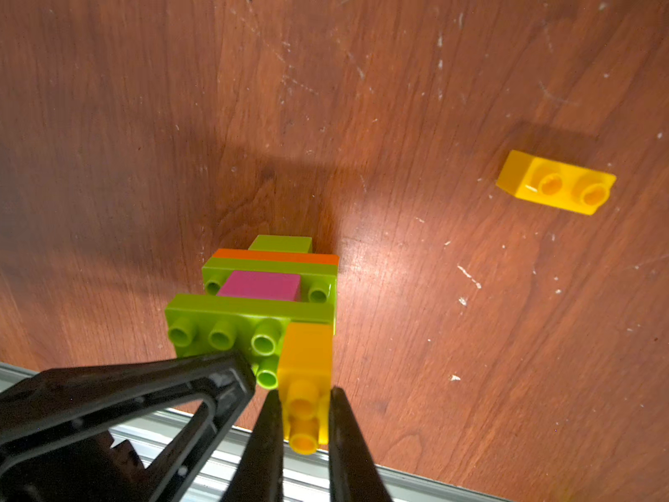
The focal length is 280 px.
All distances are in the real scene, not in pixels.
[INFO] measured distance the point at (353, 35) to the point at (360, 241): 3.5 in
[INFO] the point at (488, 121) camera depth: 5.2 in
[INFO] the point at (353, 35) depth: 4.7 in
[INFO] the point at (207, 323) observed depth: 4.0 in
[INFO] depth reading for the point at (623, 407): 7.7 in
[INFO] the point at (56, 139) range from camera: 5.7 in
